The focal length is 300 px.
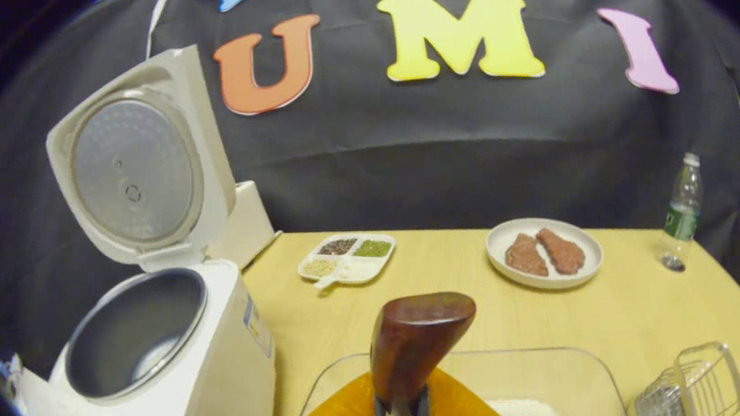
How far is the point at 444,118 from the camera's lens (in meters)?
0.59

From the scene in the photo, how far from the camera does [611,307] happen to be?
0.26 meters

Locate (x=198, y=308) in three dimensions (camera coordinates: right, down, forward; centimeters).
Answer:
(-13.7, 8.1, 18.9)

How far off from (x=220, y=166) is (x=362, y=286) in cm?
29.4

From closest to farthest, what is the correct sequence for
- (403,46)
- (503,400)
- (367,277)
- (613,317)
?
(503,400), (613,317), (367,277), (403,46)

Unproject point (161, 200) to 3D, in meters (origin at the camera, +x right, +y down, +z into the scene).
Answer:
(-0.212, -0.019, 0.244)

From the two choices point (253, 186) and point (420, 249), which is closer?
point (420, 249)

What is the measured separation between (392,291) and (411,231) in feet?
0.70

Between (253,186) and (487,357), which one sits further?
(253,186)

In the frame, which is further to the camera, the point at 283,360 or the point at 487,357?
the point at 283,360

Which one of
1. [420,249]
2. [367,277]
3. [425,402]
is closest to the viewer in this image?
[425,402]

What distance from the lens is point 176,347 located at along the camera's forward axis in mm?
149

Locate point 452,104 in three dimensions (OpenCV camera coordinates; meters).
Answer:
(0.168, -0.258, 0.582)

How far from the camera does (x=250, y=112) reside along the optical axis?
2.253 feet

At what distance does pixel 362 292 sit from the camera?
41.7 cm

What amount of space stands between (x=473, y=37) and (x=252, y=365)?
746mm

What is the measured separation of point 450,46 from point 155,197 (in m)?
0.63

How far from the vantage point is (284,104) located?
668mm

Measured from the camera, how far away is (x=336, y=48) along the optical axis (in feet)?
1.98

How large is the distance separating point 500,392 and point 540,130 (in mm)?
570

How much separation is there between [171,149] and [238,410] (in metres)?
0.25

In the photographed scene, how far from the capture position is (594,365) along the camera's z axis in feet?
0.63

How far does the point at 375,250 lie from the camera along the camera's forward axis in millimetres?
527
